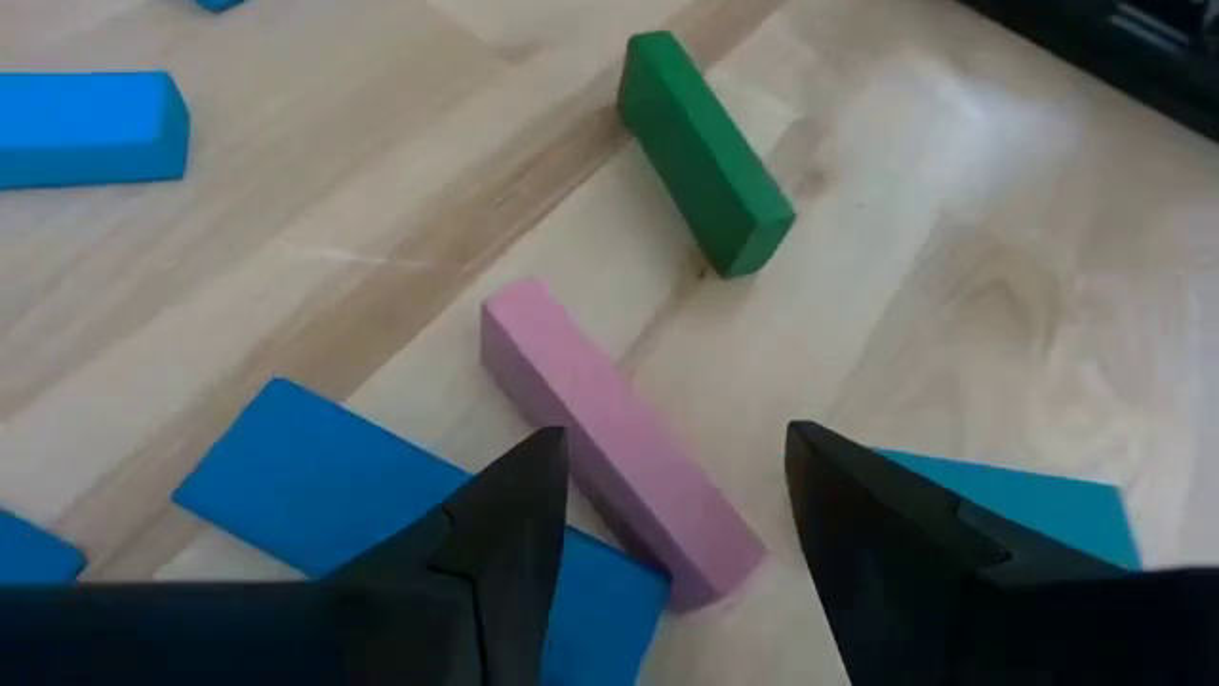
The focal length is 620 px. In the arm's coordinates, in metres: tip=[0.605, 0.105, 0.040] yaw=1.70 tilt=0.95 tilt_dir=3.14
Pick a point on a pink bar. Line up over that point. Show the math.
Pink bar: at (600, 439)
Spot straight below the gripper: (661, 466)
Gap right in the picture ~ -0.013 m
Gap up in the picture ~ 0.005 m
Picture right, in the arm's axes = (cos(yaw), sin(yaw)) = (cos(1.70), sin(1.70)) = (-0.129, 0.992)
Picture up, in the arm's axes = (-sin(yaw), cos(yaw)) = (-0.992, -0.129)
Move = gap right * picture right + gap up * picture up = -0.013 * (-0.129, 0.992) + 0.005 * (-0.992, -0.129) = (-0.003, -0.014) m
New position = tip + move = (0.605, 0.105) + (-0.003, -0.014) = (0.602, 0.091) m
Distance to move = sqrt((-0.003)**2 + (-0.014)**2) = 0.014 m
Lined up before the move (within 0.02 m)? 0.014 < 0.02, so yes
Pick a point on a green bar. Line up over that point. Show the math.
Green bar: at (705, 155)
Spot straight below the gripper: (661, 466)
Gap right in the picture ~ 0.014 m
Gap up in the picture ~ 0.087 m
Picture right, in the arm's axes = (cos(yaw), sin(yaw)) = (cos(1.70), sin(1.70)) = (-0.129, 0.992)
Picture up, in the arm's axes = (-sin(yaw), cos(yaw)) = (-0.992, -0.129)
Move = gap right * picture right + gap up * picture up = 0.014 * (-0.129, 0.992) + 0.087 * (-0.992, -0.129) = (-0.088, 0.003) m
New position = tip + move = (0.605, 0.105) + (-0.088, 0.003) = (0.517, 0.108) m
Distance to move = sqrt((-0.088)**2 + 0.003**2) = 0.088 m
Lined up before the move (within 0.02 m)? 0.088 >= 0.02, so no
